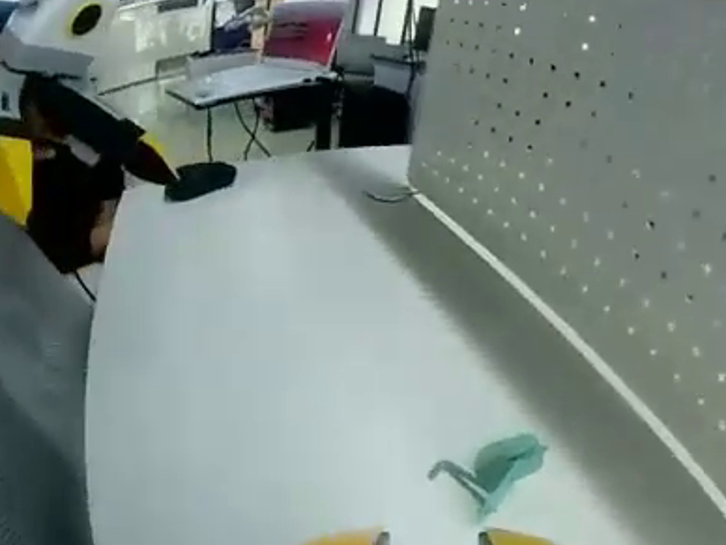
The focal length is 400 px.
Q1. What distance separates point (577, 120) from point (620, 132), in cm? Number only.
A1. 4.0

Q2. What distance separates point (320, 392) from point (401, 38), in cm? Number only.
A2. 552.4

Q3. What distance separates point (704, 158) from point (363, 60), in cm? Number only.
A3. 365.6

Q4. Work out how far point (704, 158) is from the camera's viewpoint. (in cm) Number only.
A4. 16.7

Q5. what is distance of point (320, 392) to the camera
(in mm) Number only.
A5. 246

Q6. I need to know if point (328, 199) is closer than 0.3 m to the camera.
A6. No

